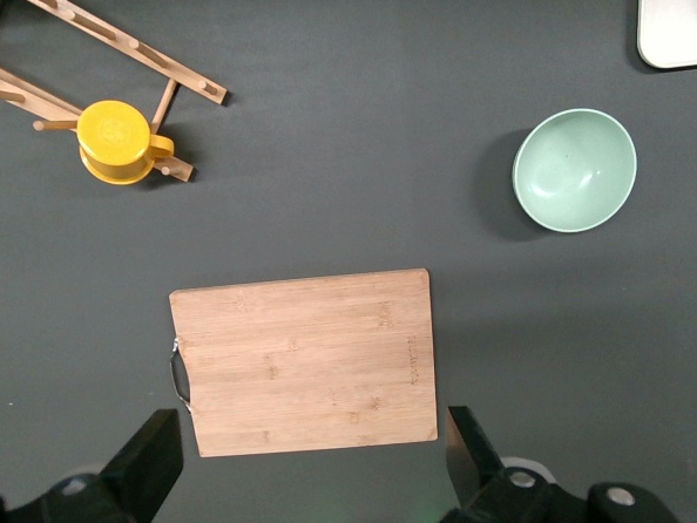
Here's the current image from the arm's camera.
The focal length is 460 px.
Camera distance of the cutting board located at (304, 360)?
[1] 0.595 metres
[2] 1.188 metres

1

Is the camera more than 0.4 metres away from the pale green bowl located at (575, 170)?
[1] No
[2] Yes

2

I need to know which of the spot at (442, 323) and the yellow cup located at (115, 141) is farther from the camera.
[1] the yellow cup located at (115, 141)
[2] the spot at (442, 323)

2

